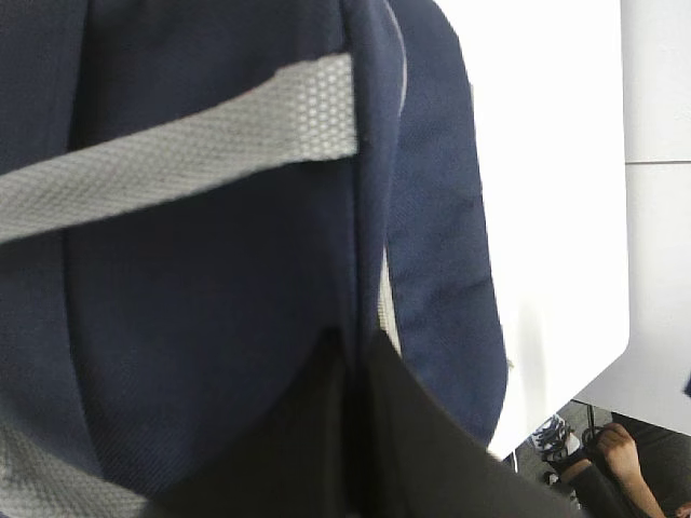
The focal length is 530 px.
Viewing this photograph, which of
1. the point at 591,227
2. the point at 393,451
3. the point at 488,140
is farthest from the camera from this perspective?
the point at 591,227

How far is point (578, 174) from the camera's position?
62.5 cm

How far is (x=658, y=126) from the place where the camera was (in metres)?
0.719

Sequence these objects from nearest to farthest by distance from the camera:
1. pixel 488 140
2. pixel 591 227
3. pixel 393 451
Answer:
pixel 393 451 → pixel 488 140 → pixel 591 227

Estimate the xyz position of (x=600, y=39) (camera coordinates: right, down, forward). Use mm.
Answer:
(306, -242, 641)

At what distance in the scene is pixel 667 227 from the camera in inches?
28.95

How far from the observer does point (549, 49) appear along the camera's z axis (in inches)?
22.26

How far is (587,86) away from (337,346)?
2.052 feet

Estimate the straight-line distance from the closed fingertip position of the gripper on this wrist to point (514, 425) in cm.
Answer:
50.9

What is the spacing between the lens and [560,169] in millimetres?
597

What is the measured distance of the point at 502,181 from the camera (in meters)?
0.523

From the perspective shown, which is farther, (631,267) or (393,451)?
(631,267)

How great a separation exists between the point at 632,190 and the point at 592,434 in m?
0.777

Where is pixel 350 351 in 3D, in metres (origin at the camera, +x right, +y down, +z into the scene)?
(0.001, 0.022, 0.105)

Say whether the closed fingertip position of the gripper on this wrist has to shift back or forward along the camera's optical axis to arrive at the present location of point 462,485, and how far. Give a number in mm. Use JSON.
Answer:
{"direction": "back", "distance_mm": 59}

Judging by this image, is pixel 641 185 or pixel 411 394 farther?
pixel 641 185

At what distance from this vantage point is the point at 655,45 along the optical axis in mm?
697

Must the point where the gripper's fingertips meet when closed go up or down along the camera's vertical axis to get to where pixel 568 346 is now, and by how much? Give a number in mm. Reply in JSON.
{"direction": "down", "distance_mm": 94}

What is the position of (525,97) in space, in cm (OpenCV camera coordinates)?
(18.2, -14.5, 54.1)

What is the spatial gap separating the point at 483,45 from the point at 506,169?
0.391ft

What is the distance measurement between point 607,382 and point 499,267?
1.490ft

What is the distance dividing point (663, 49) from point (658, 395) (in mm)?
486

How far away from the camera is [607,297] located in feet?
2.290

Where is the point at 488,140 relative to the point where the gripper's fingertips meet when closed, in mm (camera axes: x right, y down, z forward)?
(133, -127, 382)

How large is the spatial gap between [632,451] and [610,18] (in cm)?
97.8

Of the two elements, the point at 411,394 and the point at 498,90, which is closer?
the point at 411,394

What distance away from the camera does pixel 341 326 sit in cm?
12.4
